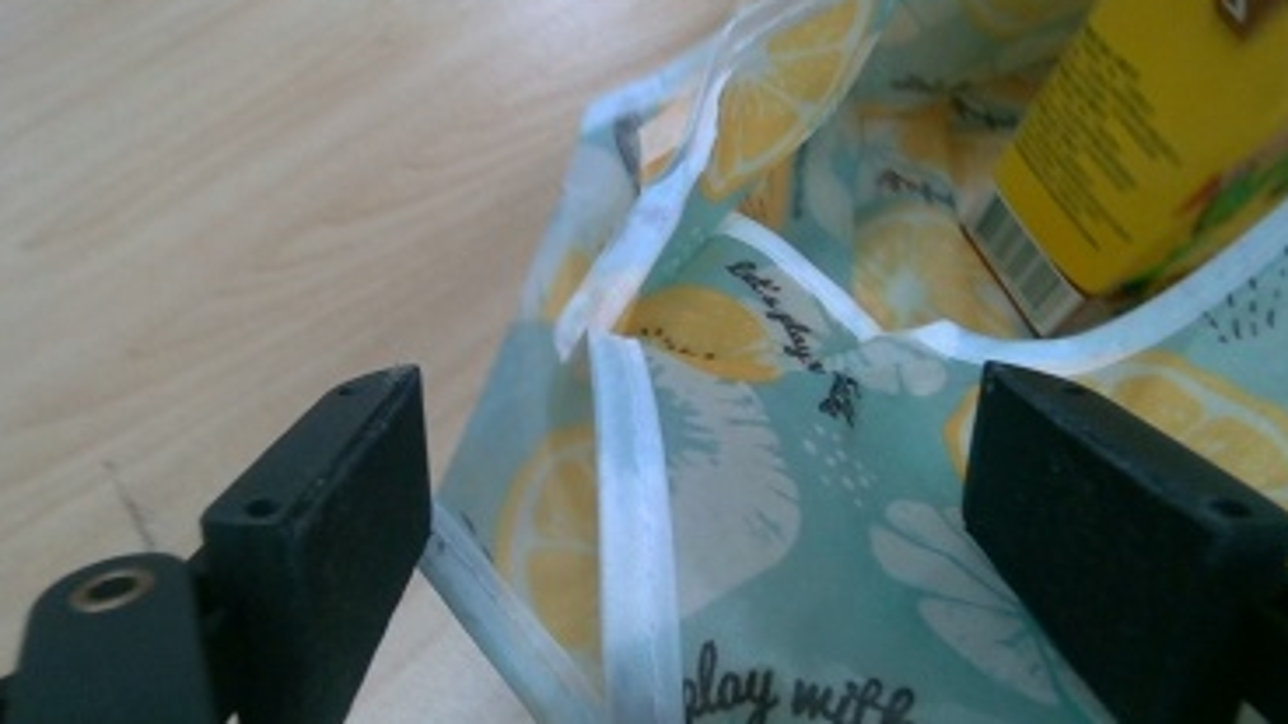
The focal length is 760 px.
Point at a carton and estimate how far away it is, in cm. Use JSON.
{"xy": [1174, 106], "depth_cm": 13.9}
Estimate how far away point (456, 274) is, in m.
0.214
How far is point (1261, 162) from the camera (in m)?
0.136
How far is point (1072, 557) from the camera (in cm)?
7.7
